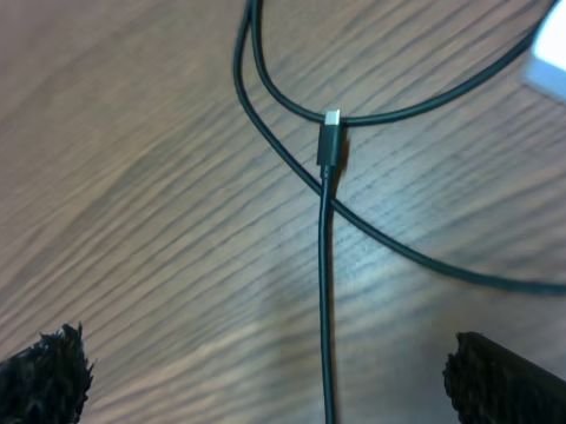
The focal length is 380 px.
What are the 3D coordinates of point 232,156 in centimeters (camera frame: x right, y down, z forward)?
(-2.8, -3.2, 21.6)

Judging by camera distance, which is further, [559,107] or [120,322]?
[120,322]

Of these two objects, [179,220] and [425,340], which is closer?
[425,340]

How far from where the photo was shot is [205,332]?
8.11 inches

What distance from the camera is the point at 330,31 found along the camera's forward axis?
8.22 inches

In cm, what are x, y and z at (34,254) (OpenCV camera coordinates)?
(-16.5, 2.9, 25.0)

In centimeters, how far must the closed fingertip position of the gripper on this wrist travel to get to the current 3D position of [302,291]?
9.9

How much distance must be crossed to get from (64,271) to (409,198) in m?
0.213

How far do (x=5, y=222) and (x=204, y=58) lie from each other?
7.11 inches

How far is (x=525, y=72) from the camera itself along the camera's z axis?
176 mm

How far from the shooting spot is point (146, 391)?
0.211m

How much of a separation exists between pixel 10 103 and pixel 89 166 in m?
0.097

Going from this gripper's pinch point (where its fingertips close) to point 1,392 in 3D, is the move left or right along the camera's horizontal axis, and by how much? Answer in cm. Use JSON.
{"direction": "left", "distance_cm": 4.8}

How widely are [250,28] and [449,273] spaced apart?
0.566 ft

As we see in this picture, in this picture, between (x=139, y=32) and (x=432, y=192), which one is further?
(x=139, y=32)

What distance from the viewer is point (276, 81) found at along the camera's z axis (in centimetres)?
21.4

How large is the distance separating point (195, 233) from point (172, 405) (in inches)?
3.69

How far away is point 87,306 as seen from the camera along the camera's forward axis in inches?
9.12

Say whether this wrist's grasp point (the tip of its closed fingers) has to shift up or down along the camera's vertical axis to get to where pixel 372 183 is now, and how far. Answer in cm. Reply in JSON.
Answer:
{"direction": "up", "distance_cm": 4.9}

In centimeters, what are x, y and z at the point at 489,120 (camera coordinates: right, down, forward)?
(9.6, -4.3, 17.8)

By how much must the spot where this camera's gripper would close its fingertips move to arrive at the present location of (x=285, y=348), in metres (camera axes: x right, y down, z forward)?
(0.003, 0.034, 0.097)

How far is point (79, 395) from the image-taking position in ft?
0.298

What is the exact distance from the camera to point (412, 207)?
0.183m

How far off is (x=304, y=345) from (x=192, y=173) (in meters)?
0.114

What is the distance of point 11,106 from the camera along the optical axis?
0.278m

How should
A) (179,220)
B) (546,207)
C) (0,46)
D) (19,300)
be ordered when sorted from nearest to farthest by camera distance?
(546,207) → (179,220) → (19,300) → (0,46)

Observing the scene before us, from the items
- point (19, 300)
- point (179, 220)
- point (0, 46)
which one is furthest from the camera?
point (0, 46)
